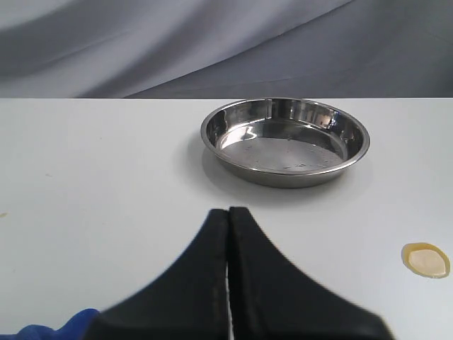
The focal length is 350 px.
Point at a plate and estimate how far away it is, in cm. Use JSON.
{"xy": [287, 139], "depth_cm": 55.6}
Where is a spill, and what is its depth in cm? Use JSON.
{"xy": [425, 259], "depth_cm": 34.4}
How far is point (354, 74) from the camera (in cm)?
117.3
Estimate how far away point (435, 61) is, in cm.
116.5
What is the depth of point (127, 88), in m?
1.131
